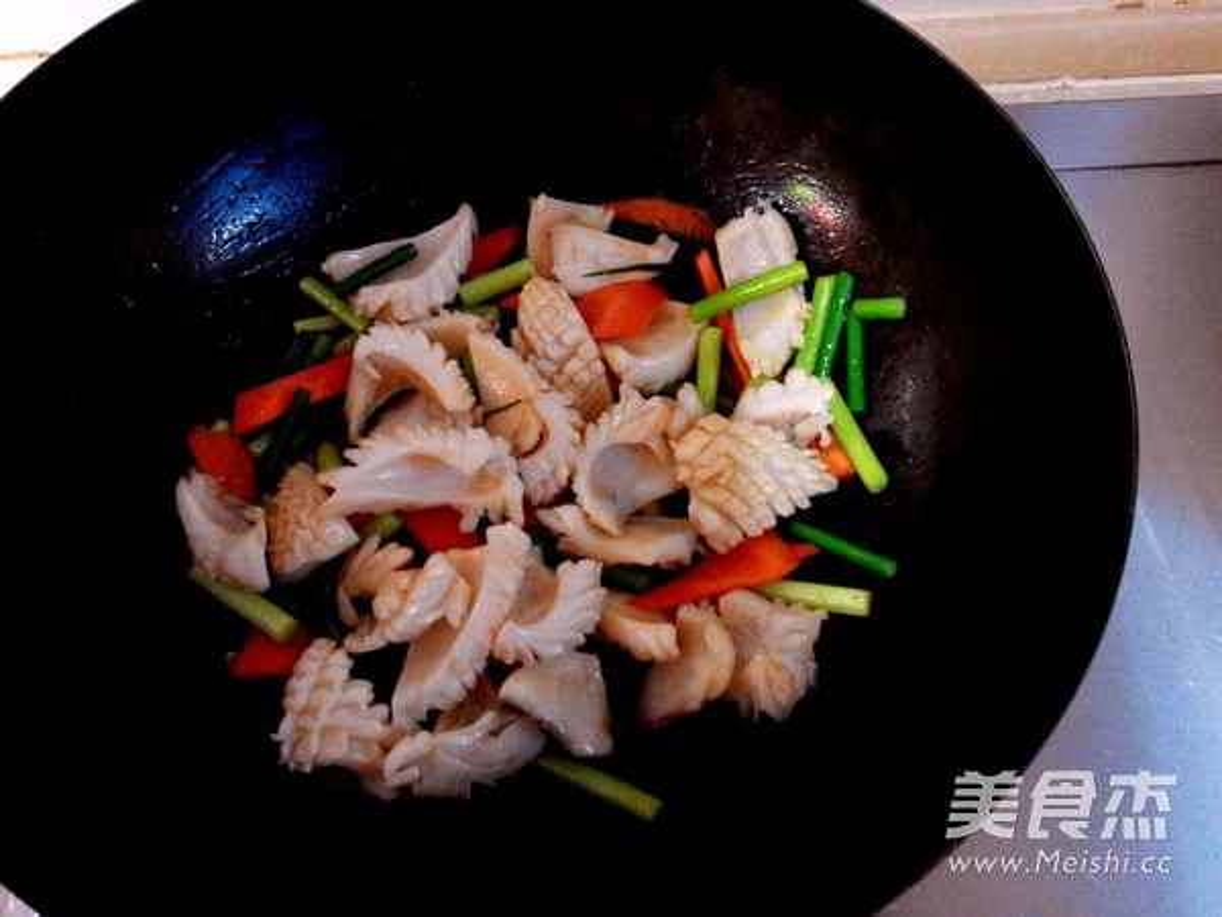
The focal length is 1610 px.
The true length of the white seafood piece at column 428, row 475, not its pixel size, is 2.2 inches.
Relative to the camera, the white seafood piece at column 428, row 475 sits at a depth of 18.2 inches.
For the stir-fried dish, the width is 8.4 inches.
